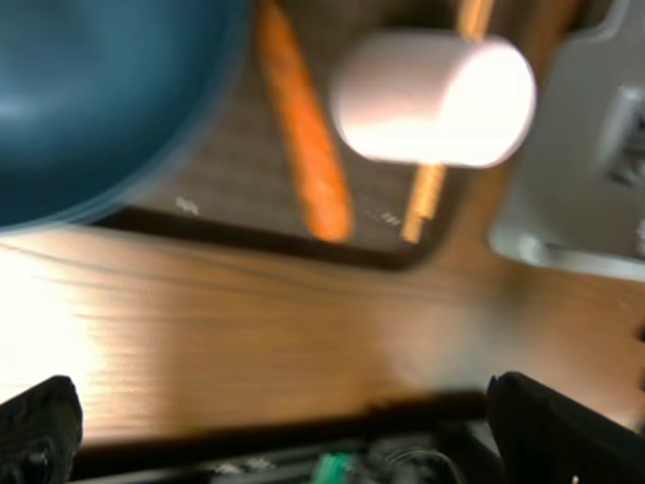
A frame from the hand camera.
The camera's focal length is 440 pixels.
sideways + vertical offset from gripper axis to the blue plate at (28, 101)
A: right: 10.9 centimeters, up: 4.5 centimeters
B: left: 10.9 centimeters, up: 4.5 centimeters
C: right: 10.9 centimeters, down: 4.5 centimeters
D: left: 10.9 centimeters, down: 4.5 centimeters
B
how far ahead of the gripper tips is the blue plate along its axis
A: 23.9 centimeters
B: 6.5 centimeters
C: 12.4 centimeters
C
